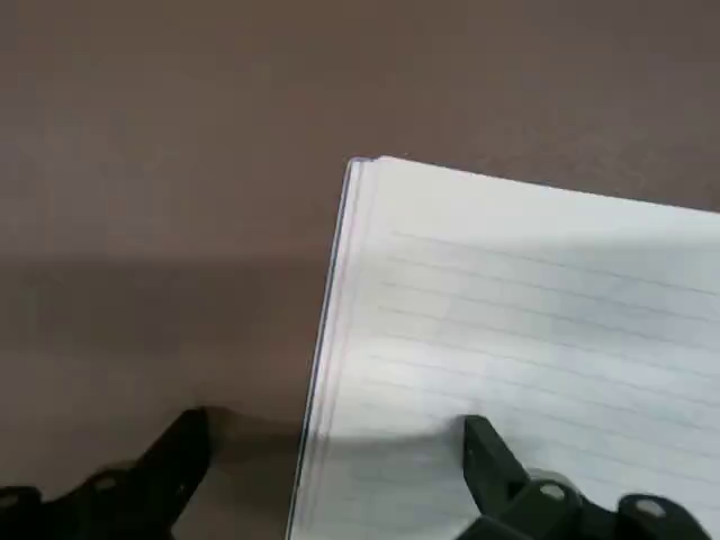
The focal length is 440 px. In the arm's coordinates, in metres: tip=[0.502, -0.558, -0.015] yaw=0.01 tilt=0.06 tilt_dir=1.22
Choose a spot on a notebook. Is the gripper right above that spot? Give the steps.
Notebook: at (551, 312)
Spot straight below the gripper: (338, 417)
Error right in the image ~ 0.067 m
Error up in the image ~ 0.040 m
Image right, in the arm's axes = (cos(yaw), sin(yaw)) = (cos(0.01), sin(0.01)) = (1.000, 0.010)
Image up, in the arm's axes = (-sin(yaw), cos(yaw)) = (-0.010, 1.000)
Move = error right * image right + error up * image up = 0.067 * (1.000, 0.010) + 0.040 * (-0.010, 1.000) = (0.067, 0.041) m
Target = tip + move = (0.502, -0.558) + (0.067, 0.041) = (0.569, -0.517) m
Length of the move = sqrt(0.067**2 + 0.041**2) = 0.079 m
Lined up (within 0.02 m)? 0.079 >= 0.02, so no
